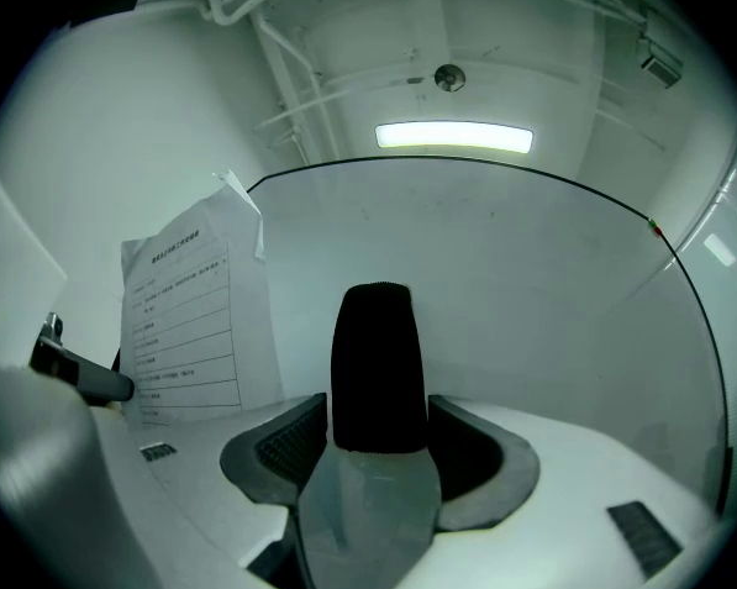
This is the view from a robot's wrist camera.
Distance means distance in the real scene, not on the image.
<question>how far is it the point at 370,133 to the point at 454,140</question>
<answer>40.3 in</answer>
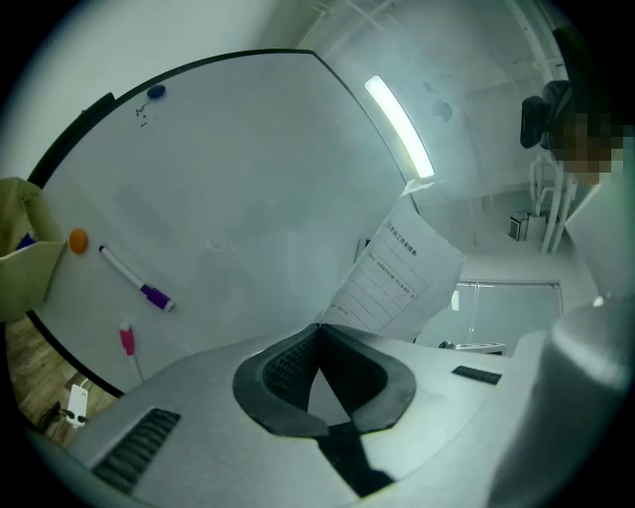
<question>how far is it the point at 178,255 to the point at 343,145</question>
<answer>14.8 in</answer>
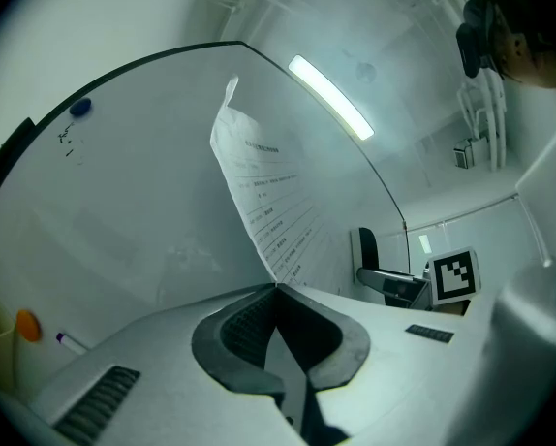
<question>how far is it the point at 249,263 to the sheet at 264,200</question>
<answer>2.6 in</answer>
